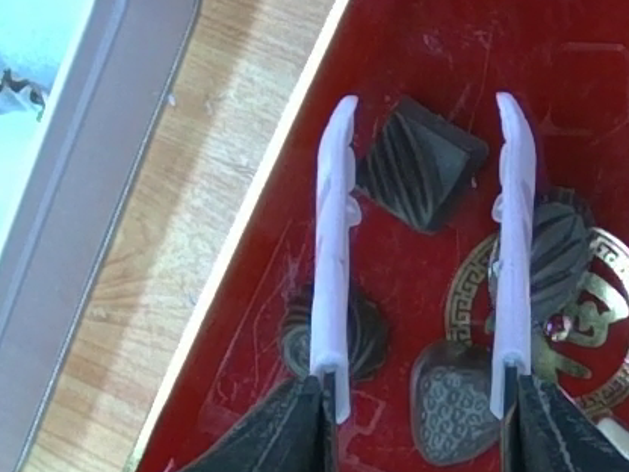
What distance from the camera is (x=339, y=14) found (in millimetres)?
239

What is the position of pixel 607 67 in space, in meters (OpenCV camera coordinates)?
(0.073, -0.042, 0.237)

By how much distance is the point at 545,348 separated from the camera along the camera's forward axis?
0.250 metres

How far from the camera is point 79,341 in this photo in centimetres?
28.5

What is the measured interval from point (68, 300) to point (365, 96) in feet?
0.317

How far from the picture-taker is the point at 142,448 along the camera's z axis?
0.877 feet

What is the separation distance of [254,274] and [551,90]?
0.091 metres

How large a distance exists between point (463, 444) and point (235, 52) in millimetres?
118

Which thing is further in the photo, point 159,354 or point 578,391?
point 159,354

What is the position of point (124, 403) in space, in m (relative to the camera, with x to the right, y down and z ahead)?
(-0.054, 0.048, 0.285)

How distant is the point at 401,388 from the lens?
261mm

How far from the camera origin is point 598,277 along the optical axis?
244mm

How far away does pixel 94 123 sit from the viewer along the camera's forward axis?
23.7 centimetres

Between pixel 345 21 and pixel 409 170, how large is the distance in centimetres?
4.0

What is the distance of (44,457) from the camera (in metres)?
0.294

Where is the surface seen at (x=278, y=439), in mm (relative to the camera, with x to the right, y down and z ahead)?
(-4, 24, 116)

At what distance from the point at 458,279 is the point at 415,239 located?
0.051ft

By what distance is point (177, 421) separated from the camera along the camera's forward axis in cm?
27.2

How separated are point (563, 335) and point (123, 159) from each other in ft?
0.401
